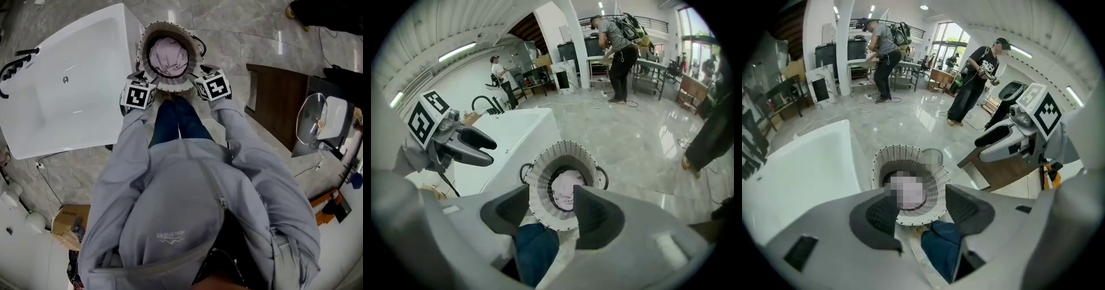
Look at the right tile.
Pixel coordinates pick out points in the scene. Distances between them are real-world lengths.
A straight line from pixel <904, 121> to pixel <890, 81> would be 1.63 meters long.
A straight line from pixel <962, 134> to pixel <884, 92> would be 1.66 meters long.
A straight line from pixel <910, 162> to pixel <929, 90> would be 2.93 meters long.
